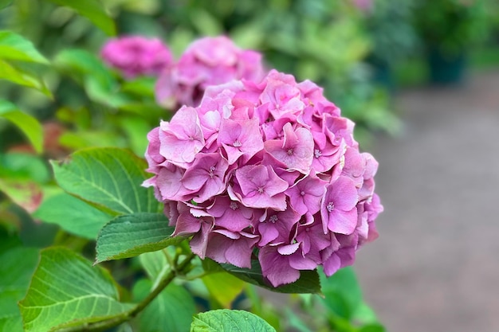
Estimate depth: the blurred pink flower @ [206, 71]. Report lengths in inches. Round it. Spell it out.
Answer: Thirty-nine inches.
Seen from the camera, which is farther off, the magenta petal @ [277, 267] or the green leaf @ [107, 180]?
Answer: The green leaf.
Compute the depth of the flower cluster @ [265, 178] in camera coordinates. Report lengths in inches. Round it. Spell it out.
Answer: Twenty-four inches.
